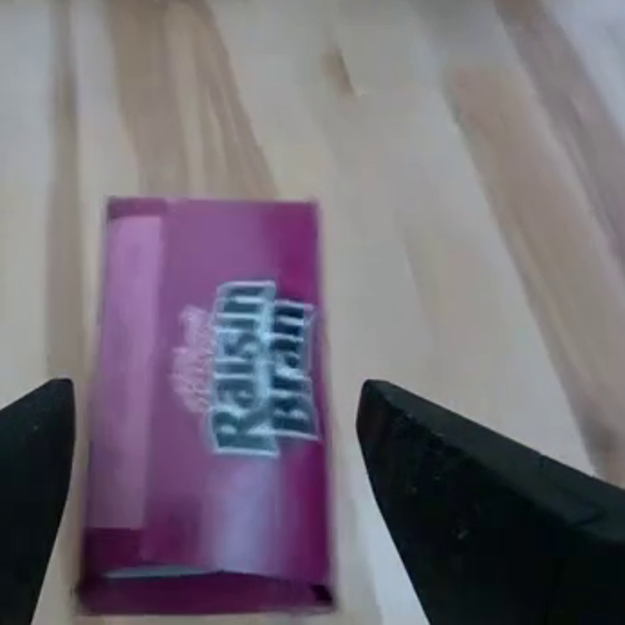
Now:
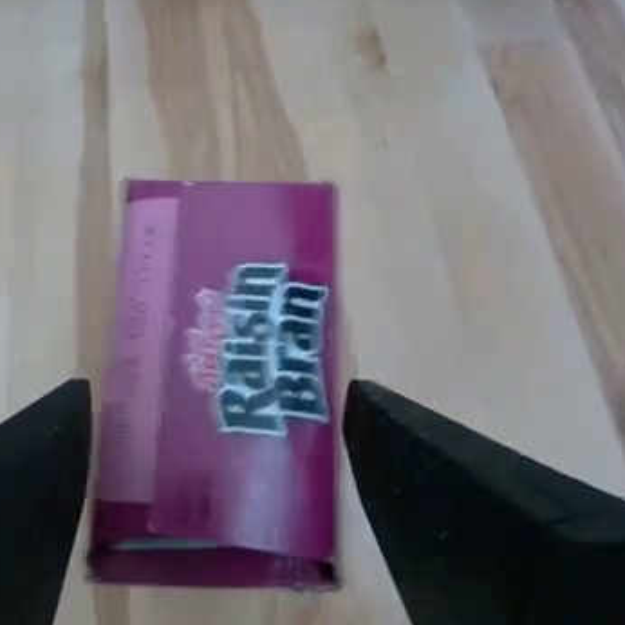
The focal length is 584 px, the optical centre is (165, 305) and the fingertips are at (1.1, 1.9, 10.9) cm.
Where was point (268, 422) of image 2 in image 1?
[260, 442]
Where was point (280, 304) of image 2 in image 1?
[268, 322]
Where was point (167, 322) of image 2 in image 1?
[154, 342]
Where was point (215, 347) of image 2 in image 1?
[204, 367]
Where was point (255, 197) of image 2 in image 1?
[239, 216]
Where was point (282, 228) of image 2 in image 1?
[267, 246]
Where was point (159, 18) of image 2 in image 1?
[129, 44]
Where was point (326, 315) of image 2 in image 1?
[313, 333]
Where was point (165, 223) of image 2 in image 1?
[149, 241]
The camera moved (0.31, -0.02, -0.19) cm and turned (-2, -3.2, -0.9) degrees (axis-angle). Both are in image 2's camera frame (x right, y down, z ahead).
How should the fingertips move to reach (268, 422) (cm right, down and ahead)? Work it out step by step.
Match in image 1: (260, 442)
Lens distortion: small
Corrected for the turn = (260, 442) rotated by (2, 3.2, 0.9) degrees = (291, 424)
Disparity in x = 291 − 268 = 23 px
Pixels from centre = 291 − 165 = 126 px
Depth = (focal length × move right − pixels from centre × move ahead) / disparity = (584 × 0.31 − 126 × (-0.19)) / 23 = (181.04 − (-23.94)) / 23 = 204.98 / 23 = 8.9 cm
Right of the camera = (x − centre x) × depth / focal length = (268 − 165) × 8.9 / 584 = 1.6 cm
Down from the camera = (y − centre y) × depth / focal length = (422 − 305) × 8.9 / 584 = 1.8 cm
From the fingertips = (right, down, depth) − fingertips = (1.6, 1.8, 8.9) − (1.1, 1.9, 10.9) = (0.5, -0.1, -2.0) cm
Between the fingers? yes
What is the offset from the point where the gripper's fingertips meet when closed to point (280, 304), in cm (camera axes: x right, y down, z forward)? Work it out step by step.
Match in image 1: (268, 322)
Lens distortion: small
Corrected for the turn = (268, 322) rotated by (2, 3.2, 0.9) degrees = (302, 304)
Disparity in x = 302 − 280 = 22 px
Pixels from centre = 302 − 165 = 137 px
Depth = (focal length × move right − pixels from centre × move ahead) / disparity = (584 × 0.31 − 137 × (-0.19)) / 22 = (181.04 − (-26.03)) / 22 = 207.07 / 22 = 9.4 cm
Right of the camera = (x − centre x) × depth / focal length = (280 − 165) × 9.4 / 584 = 1.9 cm
Down from the camera = (y − centre y) × depth / focal length = (304 − 305) × 9.4 / 584 = 0.0 cm
From the fingertips = (right, down, depth) − fingertips = (1.9, 0.0, 9.4) − (1.1, 1.9, 10.9) = (0.8, -1.9, -1.5) cm
Between the fingers? no
